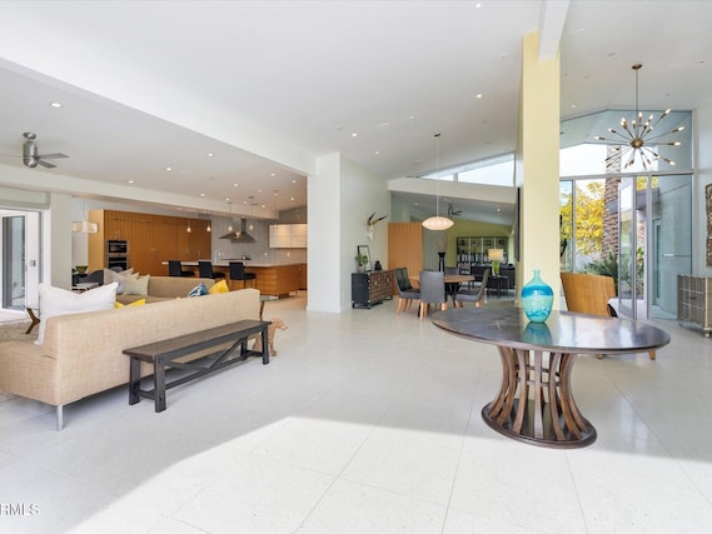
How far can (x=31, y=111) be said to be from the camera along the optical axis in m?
4.28

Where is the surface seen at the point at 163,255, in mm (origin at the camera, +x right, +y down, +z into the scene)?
(-5825, -339, 11349)

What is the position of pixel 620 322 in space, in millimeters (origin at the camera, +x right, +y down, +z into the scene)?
(1785, 373, 2590)

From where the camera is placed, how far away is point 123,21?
9.90 feet

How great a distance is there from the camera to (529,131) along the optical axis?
3.99 m

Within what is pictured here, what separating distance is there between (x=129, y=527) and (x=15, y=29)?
11.7 feet

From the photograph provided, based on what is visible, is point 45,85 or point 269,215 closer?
point 45,85

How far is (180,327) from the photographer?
11.2ft

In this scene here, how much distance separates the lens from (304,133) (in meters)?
6.06

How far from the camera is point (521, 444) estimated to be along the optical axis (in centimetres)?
233

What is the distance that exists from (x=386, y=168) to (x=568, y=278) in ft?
17.4

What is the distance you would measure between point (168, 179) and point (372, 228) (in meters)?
4.56

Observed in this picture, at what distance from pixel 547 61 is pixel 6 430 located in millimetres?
5507

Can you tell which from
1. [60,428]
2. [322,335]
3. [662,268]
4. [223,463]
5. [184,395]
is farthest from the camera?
[662,268]

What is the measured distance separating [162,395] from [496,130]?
7.13m

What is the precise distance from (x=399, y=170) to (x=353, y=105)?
4536 mm

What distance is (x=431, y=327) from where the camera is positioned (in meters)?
5.98

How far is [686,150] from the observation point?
6.51 meters

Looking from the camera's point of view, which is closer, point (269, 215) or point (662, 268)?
point (662, 268)

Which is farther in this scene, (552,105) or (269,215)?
(269,215)

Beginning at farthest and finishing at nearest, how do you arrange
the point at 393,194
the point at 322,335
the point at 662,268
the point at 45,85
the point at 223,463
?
the point at 393,194 → the point at 662,268 → the point at 322,335 → the point at 45,85 → the point at 223,463

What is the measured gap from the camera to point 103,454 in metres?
2.17

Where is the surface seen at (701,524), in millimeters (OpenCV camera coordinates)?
(1485, 1109, 1653)
